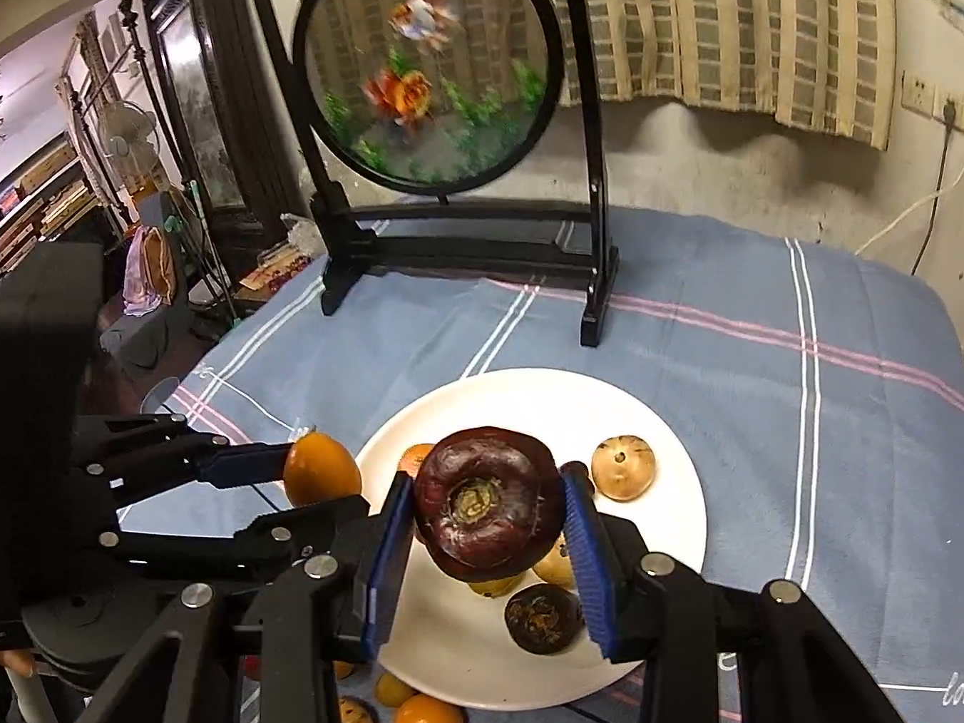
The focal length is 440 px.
### Approaching the orange fruit at x=320, y=470 to sweep it apart from the dark fruit at x=490, y=486: come at it from the right or left, in camera terms?
right

### Drawing a vertical line through the dark fruit at x=490, y=486, how many of the orange fruit at x=320, y=470 and the dark fruit at x=490, y=486 lie strictly to its right in the picture: none or one?
none

### Would the orange fruit at x=320, y=470 need a longer hook than the dark fruit at x=490, y=486 to pull it in to the camera?
yes

### If this photo were converted to a disparity image with closer points shown lighter, which would be darker, the orange fruit at x=320, y=470 or the dark fruit at x=490, y=486?
the orange fruit

